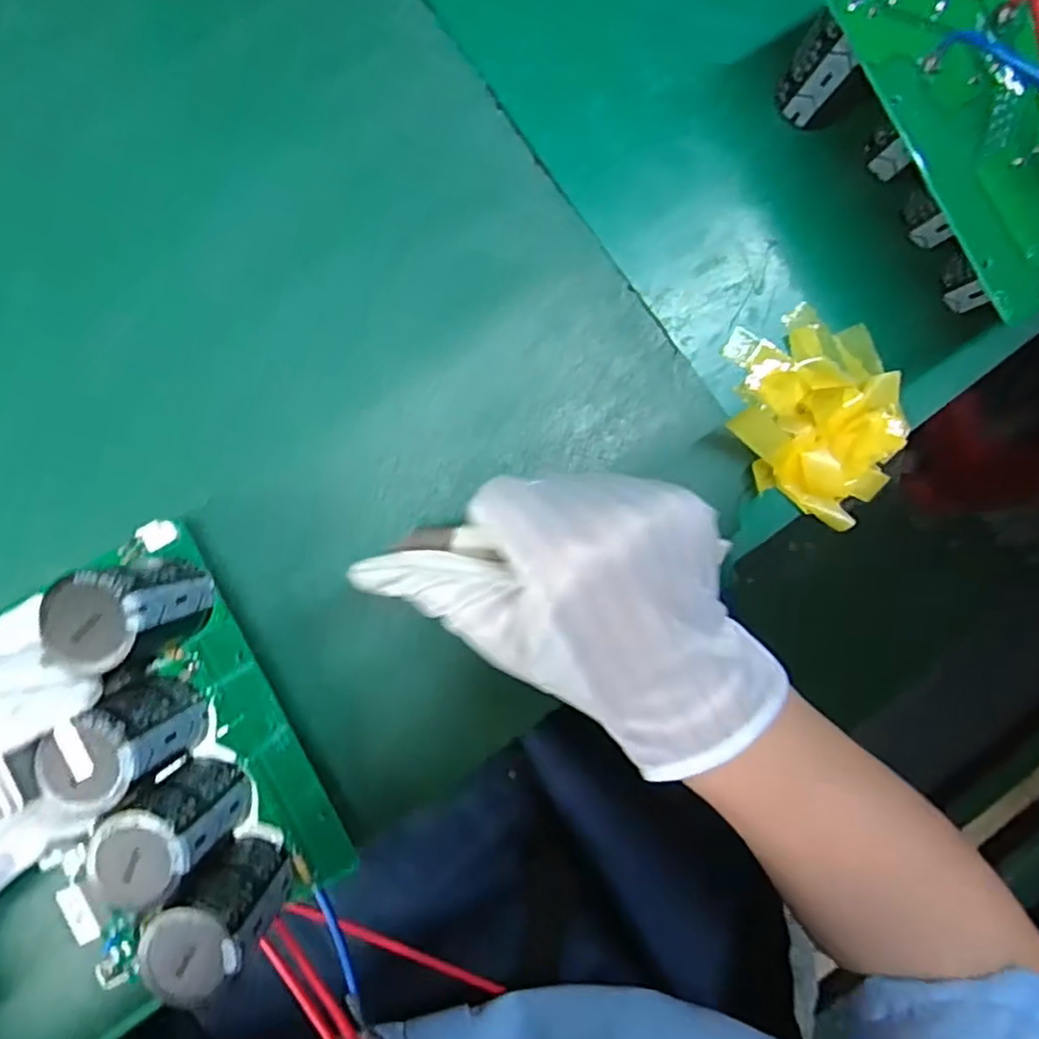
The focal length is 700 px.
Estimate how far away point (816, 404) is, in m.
0.296
